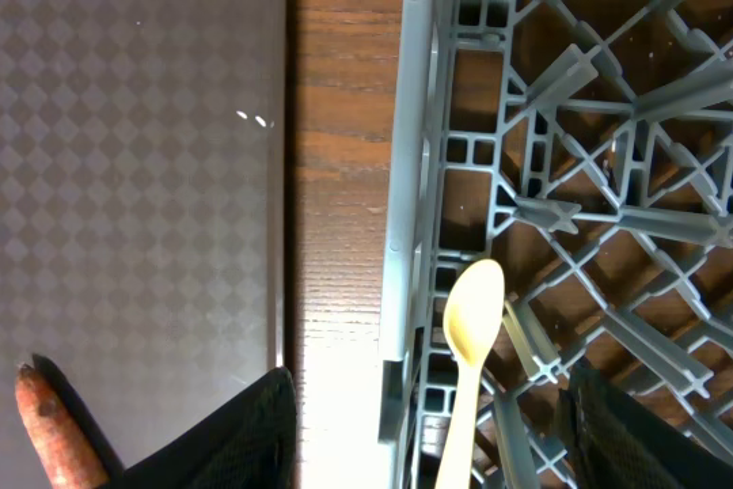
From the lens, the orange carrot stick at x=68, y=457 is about 25.3 cm away.
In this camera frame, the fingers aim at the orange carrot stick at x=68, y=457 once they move down.
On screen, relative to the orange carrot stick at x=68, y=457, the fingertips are higher.
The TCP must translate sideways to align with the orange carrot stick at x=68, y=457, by 20.6 cm to the left.
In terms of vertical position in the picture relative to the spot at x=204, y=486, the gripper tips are further up.
